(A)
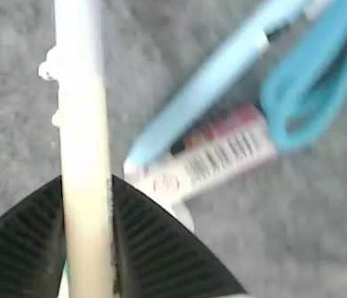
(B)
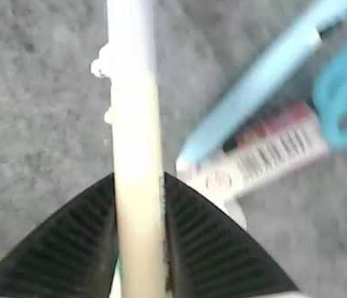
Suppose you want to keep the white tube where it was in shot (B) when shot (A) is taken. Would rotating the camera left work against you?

No.

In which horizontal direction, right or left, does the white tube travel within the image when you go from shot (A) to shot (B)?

Right.

